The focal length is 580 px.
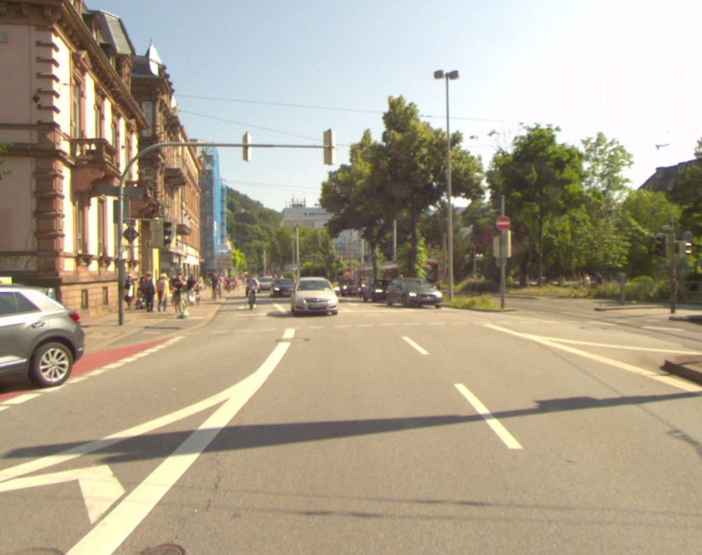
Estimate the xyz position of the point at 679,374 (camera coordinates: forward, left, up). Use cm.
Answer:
(894, -508, -151)

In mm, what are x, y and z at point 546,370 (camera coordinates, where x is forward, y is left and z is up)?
(10743, -3634, -1723)

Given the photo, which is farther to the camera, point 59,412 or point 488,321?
point 488,321

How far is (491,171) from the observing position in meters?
54.2

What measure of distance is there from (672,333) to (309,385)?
1314 cm

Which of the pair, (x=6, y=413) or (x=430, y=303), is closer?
(x=6, y=413)

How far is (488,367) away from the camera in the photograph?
439 inches

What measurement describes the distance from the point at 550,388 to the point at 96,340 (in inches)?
470

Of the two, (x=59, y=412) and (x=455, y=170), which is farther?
(x=455, y=170)

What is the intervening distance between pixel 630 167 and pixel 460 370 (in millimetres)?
70465

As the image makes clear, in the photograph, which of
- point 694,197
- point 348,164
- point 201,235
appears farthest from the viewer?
point 201,235

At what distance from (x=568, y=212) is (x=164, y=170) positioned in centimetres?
3106

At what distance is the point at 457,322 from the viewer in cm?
2281

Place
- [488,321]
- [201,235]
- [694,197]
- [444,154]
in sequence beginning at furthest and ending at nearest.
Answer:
[201,235] → [694,197] → [444,154] → [488,321]

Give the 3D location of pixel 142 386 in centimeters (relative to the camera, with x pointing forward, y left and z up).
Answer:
(923, 329, -172)

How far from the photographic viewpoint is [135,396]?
8.48 meters

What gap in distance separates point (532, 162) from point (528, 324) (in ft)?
94.4

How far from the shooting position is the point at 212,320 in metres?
22.8

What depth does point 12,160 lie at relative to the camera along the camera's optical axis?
1798cm

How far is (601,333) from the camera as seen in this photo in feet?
57.7

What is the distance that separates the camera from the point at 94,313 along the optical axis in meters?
22.3

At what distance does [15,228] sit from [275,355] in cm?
1098

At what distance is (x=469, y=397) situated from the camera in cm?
835
